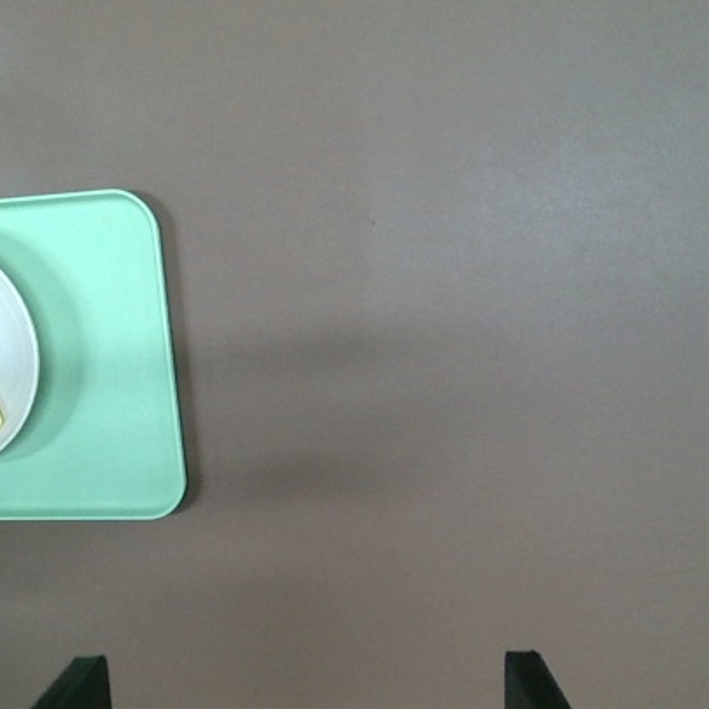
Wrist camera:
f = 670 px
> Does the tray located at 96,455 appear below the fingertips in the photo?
No.
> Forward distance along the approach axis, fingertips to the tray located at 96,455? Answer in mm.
402 mm.
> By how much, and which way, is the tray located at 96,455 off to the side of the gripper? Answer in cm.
20.1 cm to the left.
